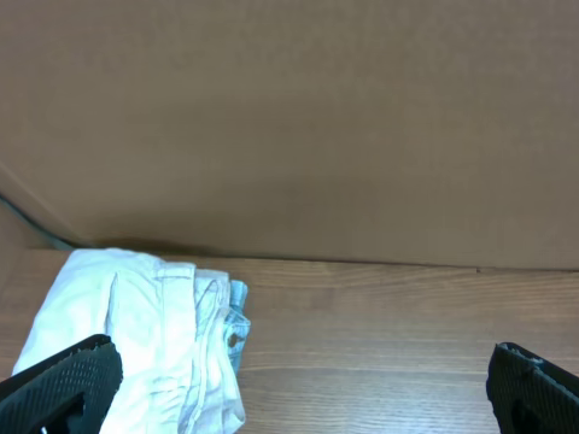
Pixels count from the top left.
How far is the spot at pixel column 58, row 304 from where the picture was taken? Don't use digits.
twenty inches

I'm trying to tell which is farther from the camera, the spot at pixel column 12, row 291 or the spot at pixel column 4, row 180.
the spot at pixel column 12, row 291

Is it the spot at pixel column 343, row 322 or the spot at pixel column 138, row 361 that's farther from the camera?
the spot at pixel column 343, row 322

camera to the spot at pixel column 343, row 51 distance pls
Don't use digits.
eleven inches

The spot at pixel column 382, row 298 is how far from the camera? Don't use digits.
twenty-three inches

